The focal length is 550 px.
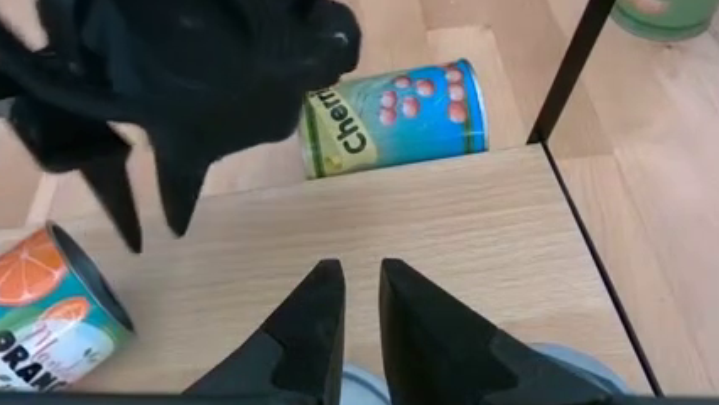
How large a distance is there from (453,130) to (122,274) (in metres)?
0.185

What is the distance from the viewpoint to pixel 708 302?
0.948 feet

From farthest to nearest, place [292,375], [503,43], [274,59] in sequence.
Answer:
[503,43] > [274,59] > [292,375]

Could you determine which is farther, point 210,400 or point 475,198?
point 475,198

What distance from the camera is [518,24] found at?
1.360 feet

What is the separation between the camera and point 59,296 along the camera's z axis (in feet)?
0.629

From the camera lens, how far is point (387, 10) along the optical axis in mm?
433

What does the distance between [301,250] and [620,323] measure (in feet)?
0.468

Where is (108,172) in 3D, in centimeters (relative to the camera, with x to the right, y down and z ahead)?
(-9.4, -1.1, 19.5)

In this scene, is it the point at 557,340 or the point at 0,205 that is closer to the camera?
the point at 557,340

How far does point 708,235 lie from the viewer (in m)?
0.310

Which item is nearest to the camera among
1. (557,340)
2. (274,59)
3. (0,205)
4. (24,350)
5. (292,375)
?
(292,375)

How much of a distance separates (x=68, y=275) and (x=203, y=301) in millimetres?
73

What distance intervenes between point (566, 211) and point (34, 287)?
234 mm

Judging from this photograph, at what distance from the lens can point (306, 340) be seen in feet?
0.233

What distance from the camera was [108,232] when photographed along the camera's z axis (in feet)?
0.917

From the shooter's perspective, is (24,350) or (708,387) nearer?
(24,350)

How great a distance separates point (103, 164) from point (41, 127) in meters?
0.027

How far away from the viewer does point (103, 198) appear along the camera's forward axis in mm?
203

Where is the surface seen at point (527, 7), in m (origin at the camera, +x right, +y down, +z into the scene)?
(0.127, -0.149, 0.424)

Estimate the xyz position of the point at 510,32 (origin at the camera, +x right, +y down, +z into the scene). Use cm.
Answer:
(11.0, -12.5, 40.9)

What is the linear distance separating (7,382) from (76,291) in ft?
0.130

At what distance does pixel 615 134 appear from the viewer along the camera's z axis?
1.155ft
